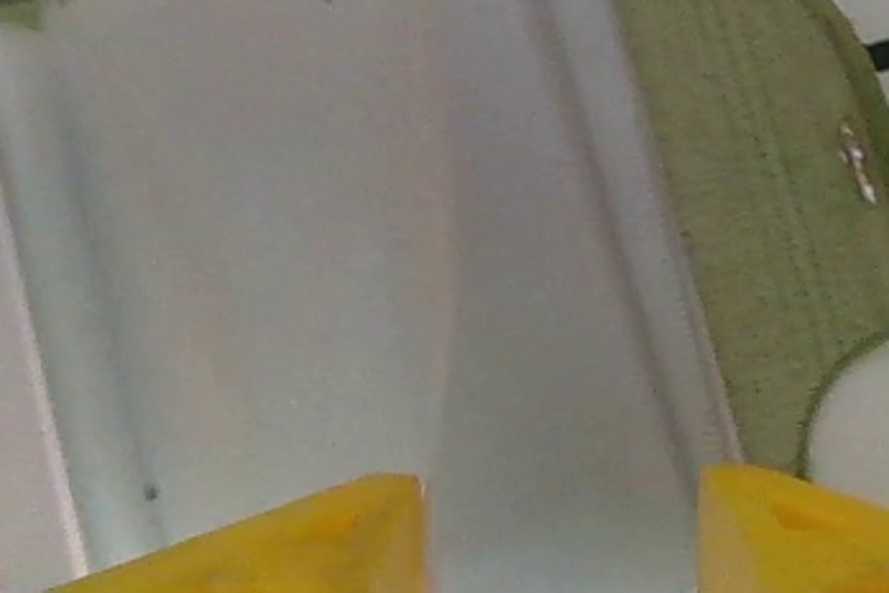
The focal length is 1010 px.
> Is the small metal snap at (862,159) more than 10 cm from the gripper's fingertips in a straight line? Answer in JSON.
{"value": false}
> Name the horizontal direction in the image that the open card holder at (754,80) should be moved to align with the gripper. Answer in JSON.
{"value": "left"}
